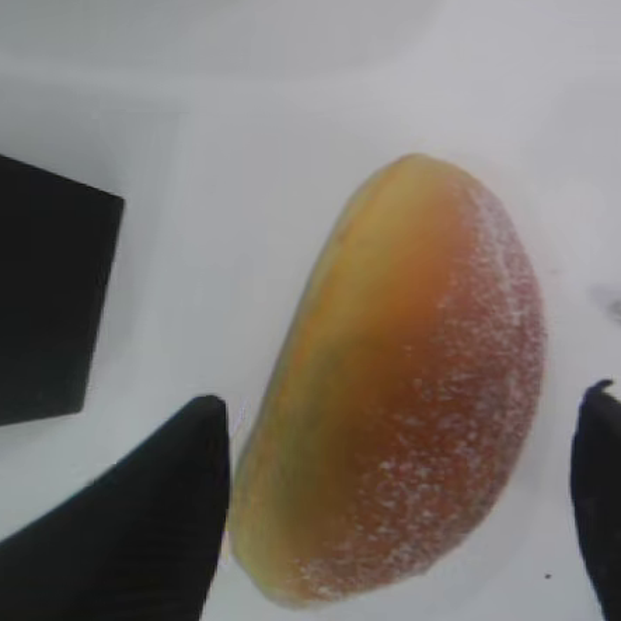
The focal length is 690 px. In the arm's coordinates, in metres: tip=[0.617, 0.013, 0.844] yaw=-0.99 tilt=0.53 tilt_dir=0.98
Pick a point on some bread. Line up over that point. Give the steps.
Bread: at (380, 453)
Spot straight below the gripper: (421, 427)
Gap right in the picture ≈ -0.009 m
Gap up in the picture ≈ -0.005 m
Picture right, in the arm's axes = (cos(yaw), sin(yaw)) = (cos(-0.99), sin(-0.99)) = (0.549, -0.836)
Picture up, in the arm's axes = (-sin(yaw), cos(yaw)) = (0.836, 0.549)
Move = gap right * picture right + gap up * picture up = -0.009 * (0.549, -0.836) + (-0.005) * (0.836, 0.549) = (-0.009, 0.005) m
Goal = tip + move = (0.617, 0.013) + (-0.009, 0.005) = (0.608, 0.018) m
Distance to move = sqrt((-0.009)^2 + 0.005^2) = 0.010 m
Lined up already (within 0.02 m)? 0.010 < 0.02, so yes
